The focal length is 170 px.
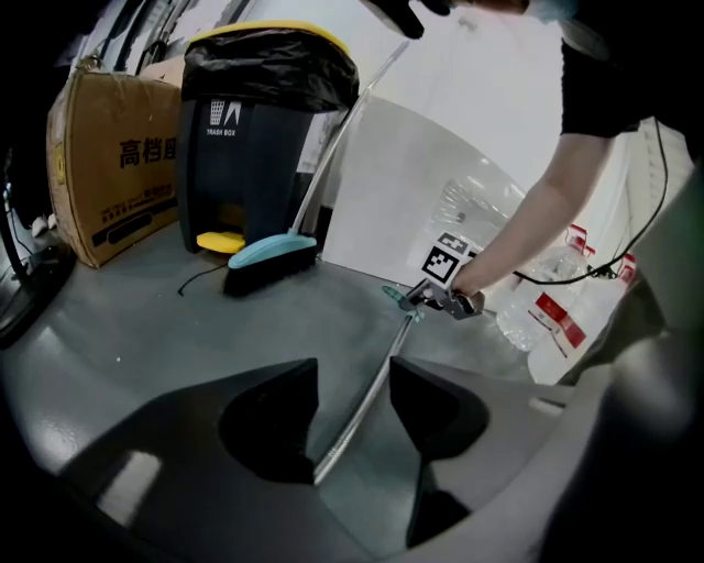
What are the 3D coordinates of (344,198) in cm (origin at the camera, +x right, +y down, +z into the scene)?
(-2.6, -22.8, 43.0)

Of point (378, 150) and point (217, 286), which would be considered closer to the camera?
point (217, 286)

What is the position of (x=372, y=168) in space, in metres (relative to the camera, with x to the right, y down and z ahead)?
(0.047, -0.293, 0.384)

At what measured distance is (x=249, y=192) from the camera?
278mm

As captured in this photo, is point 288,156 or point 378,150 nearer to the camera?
point 288,156

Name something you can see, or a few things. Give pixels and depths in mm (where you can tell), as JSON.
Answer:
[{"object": "black trash bin", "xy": [257, 132]}, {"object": "pole", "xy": [367, 403], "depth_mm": 226}, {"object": "broom", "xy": [270, 257], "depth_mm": 341}, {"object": "cardboard box", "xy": [110, 164]}]

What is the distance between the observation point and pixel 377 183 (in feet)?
1.327

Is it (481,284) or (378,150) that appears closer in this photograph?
(481,284)

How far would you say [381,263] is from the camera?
0.544 m

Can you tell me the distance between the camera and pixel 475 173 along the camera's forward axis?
367mm

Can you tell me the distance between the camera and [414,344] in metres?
0.376

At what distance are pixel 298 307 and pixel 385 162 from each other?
41.9 centimetres

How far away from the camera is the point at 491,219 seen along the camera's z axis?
0.442 meters

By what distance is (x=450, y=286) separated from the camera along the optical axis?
270 mm

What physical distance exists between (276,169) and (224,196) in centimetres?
13.6

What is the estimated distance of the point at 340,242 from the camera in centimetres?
50.5

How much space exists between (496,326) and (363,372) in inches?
26.42

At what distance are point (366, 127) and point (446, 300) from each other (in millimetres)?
444
